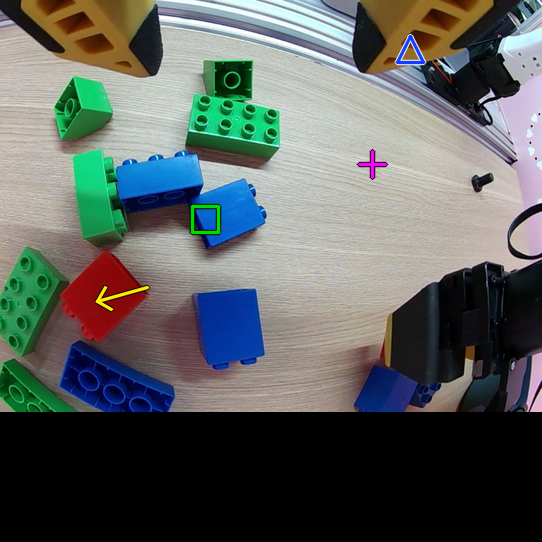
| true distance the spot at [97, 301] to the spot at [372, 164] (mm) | 239 |
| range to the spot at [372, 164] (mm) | 246 |
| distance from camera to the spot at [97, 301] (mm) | 116 |
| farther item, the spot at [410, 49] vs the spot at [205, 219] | spot at [205, 219] |
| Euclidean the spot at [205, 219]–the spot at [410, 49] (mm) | 136 |
